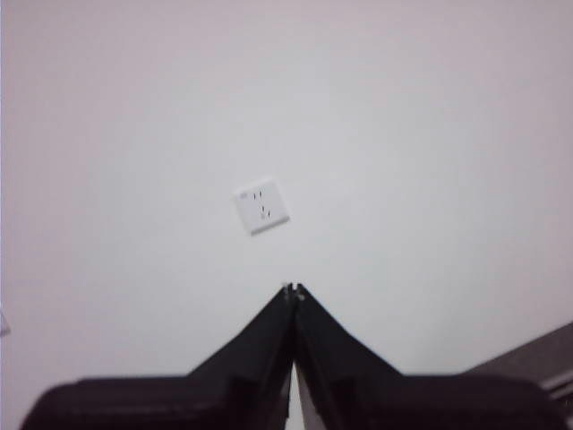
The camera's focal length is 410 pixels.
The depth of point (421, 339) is 76.4 cm.
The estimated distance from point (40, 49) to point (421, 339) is 89.7 cm.
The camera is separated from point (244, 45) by 79.1 cm.
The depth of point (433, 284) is 77.5 cm.
